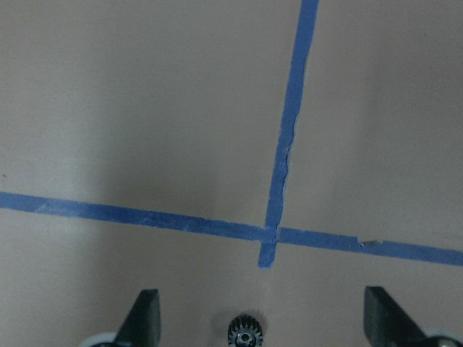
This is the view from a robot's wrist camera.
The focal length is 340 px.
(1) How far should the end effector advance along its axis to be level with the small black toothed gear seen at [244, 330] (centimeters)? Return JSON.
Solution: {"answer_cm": 4.2}
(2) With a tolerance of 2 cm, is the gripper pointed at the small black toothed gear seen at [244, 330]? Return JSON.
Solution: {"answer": false}
